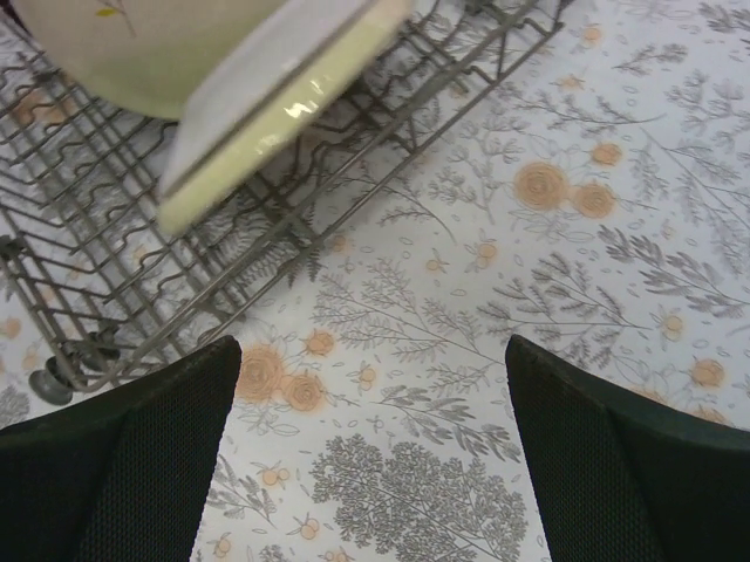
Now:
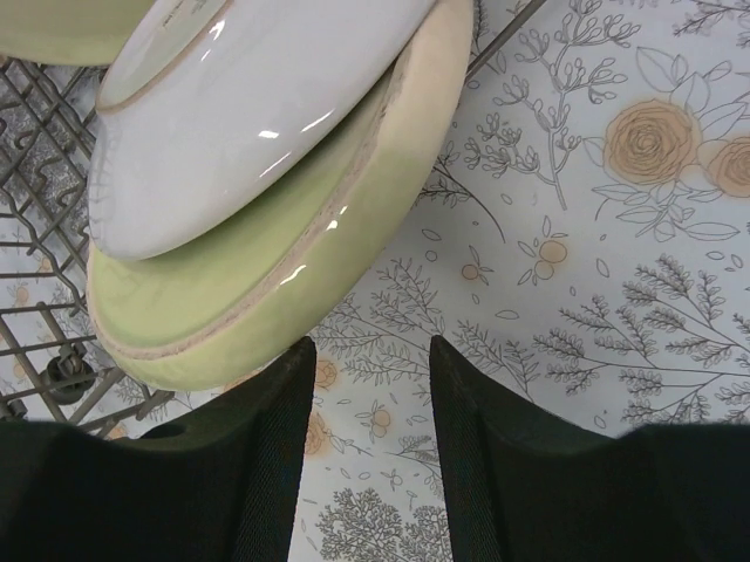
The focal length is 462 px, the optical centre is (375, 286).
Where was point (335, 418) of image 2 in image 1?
[330, 378]
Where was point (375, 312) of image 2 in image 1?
[365, 295]
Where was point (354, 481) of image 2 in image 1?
[344, 429]
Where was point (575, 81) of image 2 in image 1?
[495, 150]
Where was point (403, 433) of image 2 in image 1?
[384, 385]
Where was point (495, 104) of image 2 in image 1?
[447, 161]
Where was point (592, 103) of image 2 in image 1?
[505, 163]
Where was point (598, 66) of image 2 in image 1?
[508, 142]
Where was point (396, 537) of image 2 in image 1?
[378, 473]
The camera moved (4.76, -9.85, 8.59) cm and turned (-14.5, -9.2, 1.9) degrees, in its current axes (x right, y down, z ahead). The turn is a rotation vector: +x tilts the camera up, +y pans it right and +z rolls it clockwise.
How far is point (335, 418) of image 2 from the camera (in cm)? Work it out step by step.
Match in image 1: (330, 378)
Lens distortion: small
Corrected for the turn = (330, 378) rotated by (14.5, 9.2, -1.9) degrees = (406, 260)
Disparity in y = 260 - 418 = -158 px
Pixels from centre = 260 - 286 = -26 px
Depth = (focal length * move down - pixels from centre * move ahead) / disparity = (462 * (-9.85) - (-26) * 8.59) / (-158) = (-4550.7 - (-223.34)) / (-158) = -4327.36 / (-158) = 27.4 cm
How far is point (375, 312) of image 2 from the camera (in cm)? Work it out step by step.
Match in image 1: (365, 295)
Lens distortion: small
Corrected for the turn = (365, 295) rotated by (14.5, 9.2, -1.9) degrees = (439, 174)
Disparity in y = 174 - 312 = -138 px
Pixels from centre = 174 - 286 = -112 px
Depth = (focal length * move down - pixels from centre * move ahead) / disparity = (462 * (-9.85) - (-112) * 8.59) / (-138) = (-4550.7 - (-962.08)) / (-138) = -3588.62 / (-138) = 26.0 cm
